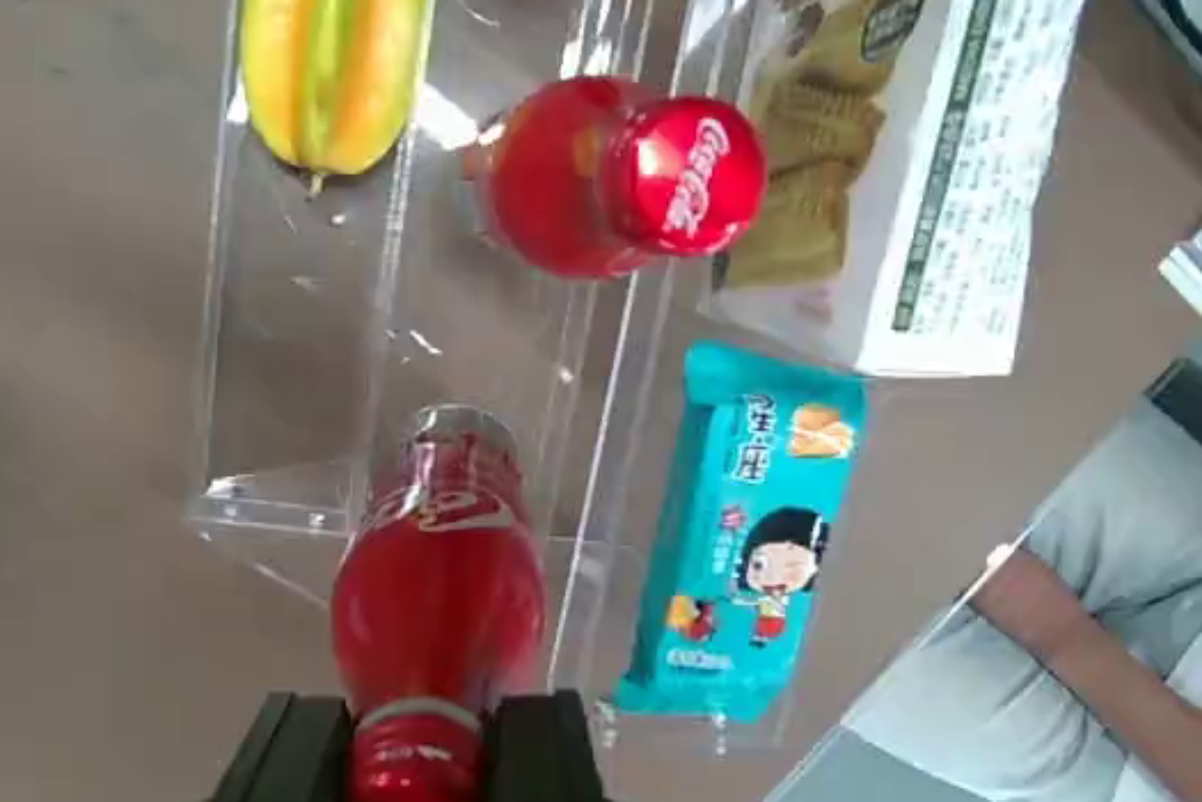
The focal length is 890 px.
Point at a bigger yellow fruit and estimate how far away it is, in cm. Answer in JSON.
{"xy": [335, 28], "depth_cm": 31.6}
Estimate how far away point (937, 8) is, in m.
0.172
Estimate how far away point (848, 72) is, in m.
0.201
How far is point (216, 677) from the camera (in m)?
0.456
